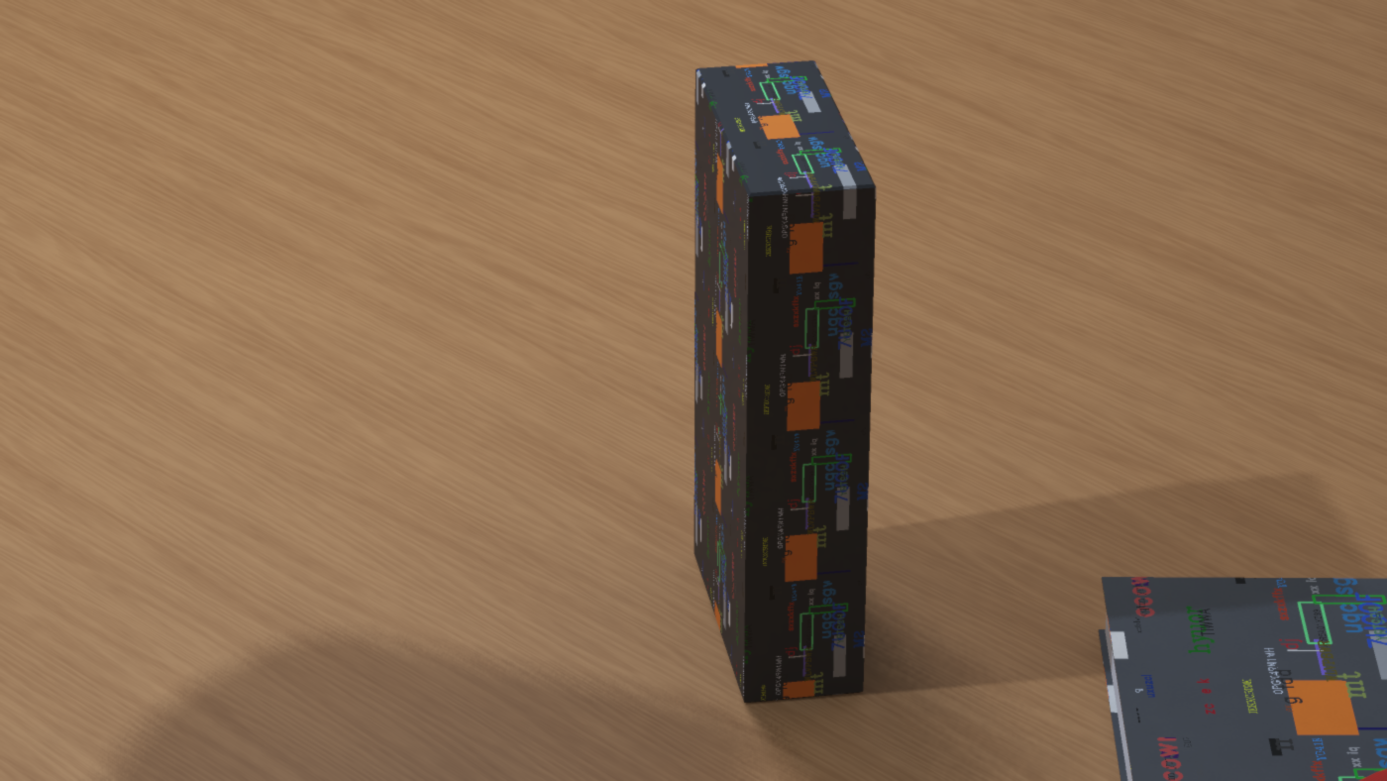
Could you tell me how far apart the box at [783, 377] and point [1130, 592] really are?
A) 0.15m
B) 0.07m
A
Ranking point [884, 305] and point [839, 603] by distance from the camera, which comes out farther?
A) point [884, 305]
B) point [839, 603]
A
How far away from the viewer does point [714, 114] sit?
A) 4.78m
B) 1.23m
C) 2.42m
B
